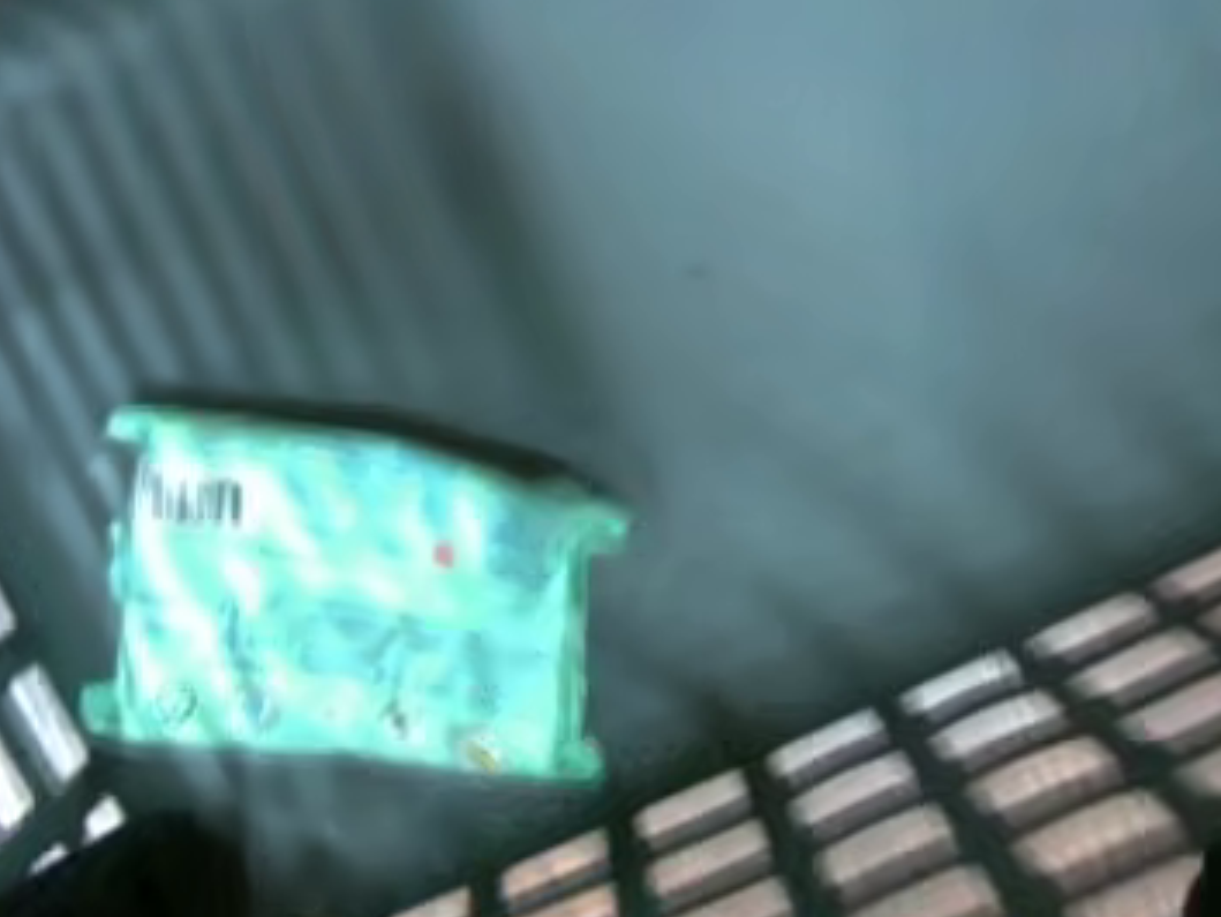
> Can I get the width of the flat packet, in inches? Reply in plain English.
Best guess: 3.0 inches.
> Sanity check: how long is the flat packet really, in inches? Reply in plain English.
Somewhere around 4.3 inches.
